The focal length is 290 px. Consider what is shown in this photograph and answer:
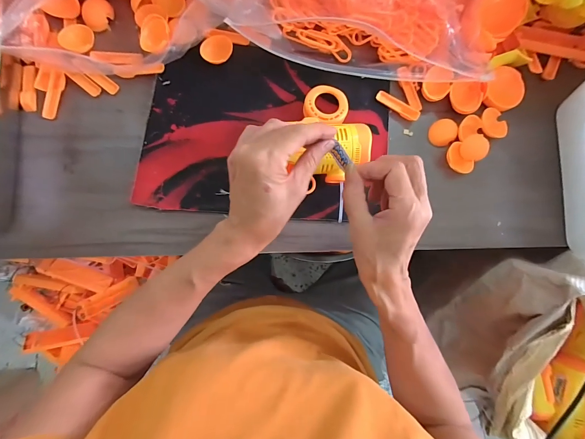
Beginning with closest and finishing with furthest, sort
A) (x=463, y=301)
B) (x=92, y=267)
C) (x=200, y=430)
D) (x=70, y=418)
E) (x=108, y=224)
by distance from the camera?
(x=200, y=430) → (x=70, y=418) → (x=108, y=224) → (x=463, y=301) → (x=92, y=267)

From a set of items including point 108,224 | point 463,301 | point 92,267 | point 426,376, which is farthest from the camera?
point 92,267

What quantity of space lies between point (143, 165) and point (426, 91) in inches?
15.07

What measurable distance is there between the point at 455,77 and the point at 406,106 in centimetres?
6.9

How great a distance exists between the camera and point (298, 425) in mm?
200

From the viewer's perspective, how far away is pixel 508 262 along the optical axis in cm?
38.0

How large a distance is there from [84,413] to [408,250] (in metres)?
0.288

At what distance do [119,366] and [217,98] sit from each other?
12.62 inches

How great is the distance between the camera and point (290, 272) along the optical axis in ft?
3.609

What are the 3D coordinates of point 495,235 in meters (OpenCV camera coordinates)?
(0.270, 0.022, 0.383)

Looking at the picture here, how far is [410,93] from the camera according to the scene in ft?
1.303

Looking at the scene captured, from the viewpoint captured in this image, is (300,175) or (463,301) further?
(463,301)

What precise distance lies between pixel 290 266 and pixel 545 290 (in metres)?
0.832

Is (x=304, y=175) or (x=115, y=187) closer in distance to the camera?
(x=304, y=175)

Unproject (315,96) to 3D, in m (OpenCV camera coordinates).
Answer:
(0.030, -0.160, 0.374)

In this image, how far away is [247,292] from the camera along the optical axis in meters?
0.568

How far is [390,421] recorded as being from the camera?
0.726ft

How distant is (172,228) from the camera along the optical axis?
14.30 inches

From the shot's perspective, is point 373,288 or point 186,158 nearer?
point 373,288

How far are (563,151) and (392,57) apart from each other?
0.873ft

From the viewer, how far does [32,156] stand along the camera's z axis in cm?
36.1

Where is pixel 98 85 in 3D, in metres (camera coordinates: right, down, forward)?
(-0.250, -0.172, 0.371)

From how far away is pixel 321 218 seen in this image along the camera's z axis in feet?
1.218
